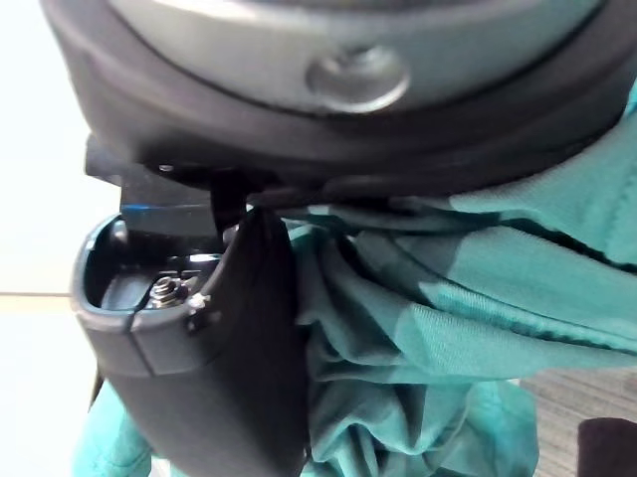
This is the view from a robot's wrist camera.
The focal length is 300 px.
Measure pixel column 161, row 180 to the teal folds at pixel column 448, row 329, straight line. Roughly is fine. About 0.07 metres
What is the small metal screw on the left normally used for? Fastening parts together
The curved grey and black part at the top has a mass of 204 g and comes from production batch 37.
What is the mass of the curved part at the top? 204 g
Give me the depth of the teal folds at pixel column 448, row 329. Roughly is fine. About 0.07 metres
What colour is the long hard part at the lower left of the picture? Black
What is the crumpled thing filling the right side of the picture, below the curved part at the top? It is a piece of teal cloth.
